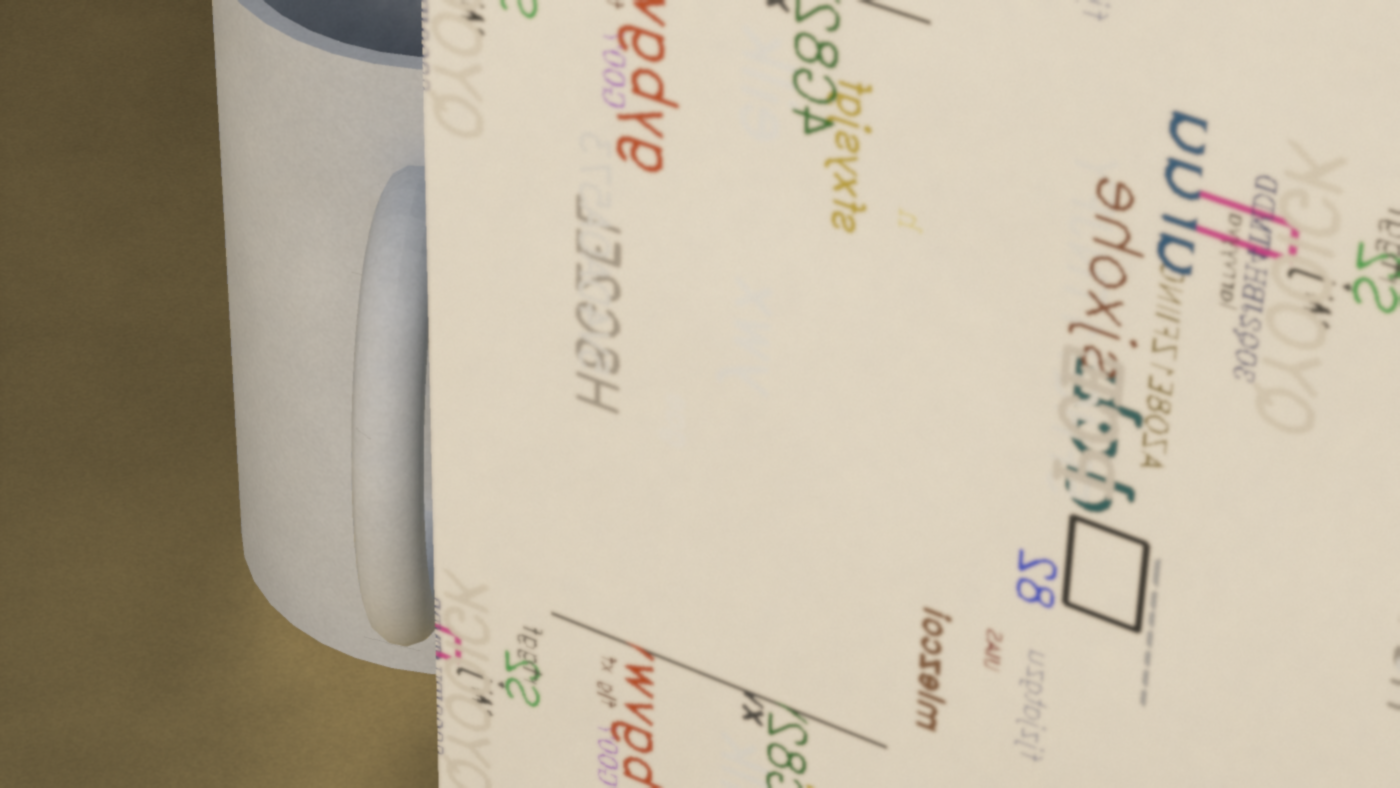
[request] Depth-wise, which is further back, pixel (995, 675) or pixel (275, 320)?
1. pixel (275, 320)
2. pixel (995, 675)
[reply] 1
[request] Give me the direct distance from pixel (782, 106) to pixel (560, 33).
1. 5.7 cm
2. 2.3 cm
3. 3.6 cm
[reply] 2
[request] What's the camera's distance to pixel (482, 433)?
1. 44.8 cm
2. 23.1 cm
[reply] 1
